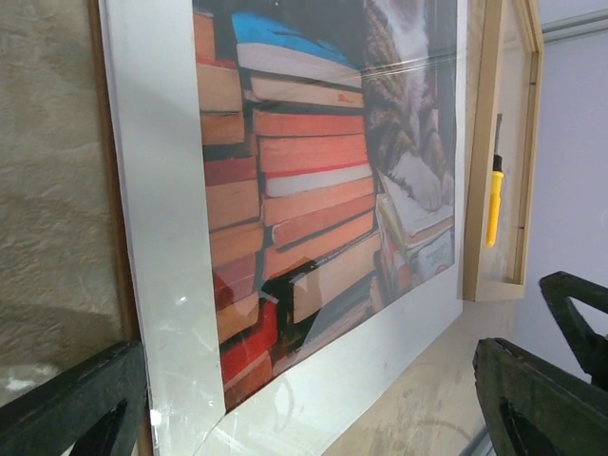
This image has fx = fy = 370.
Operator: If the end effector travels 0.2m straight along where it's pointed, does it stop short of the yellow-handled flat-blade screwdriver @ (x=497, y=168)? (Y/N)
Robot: Y
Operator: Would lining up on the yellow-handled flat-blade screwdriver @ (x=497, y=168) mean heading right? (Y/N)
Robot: Y
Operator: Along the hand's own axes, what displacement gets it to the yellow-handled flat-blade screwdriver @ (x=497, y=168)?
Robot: 0.199m to the right, 0.039m down, 0.310m forward
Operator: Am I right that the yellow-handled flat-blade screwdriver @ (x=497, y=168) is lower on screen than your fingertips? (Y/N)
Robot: N
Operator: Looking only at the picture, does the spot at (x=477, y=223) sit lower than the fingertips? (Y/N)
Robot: N
